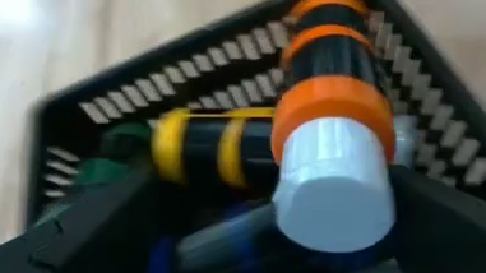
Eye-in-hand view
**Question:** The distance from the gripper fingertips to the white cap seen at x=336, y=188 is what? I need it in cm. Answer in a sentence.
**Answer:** It's 2.4 cm.

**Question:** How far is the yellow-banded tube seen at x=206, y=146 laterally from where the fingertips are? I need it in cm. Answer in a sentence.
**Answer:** It's 2.2 cm to the left.

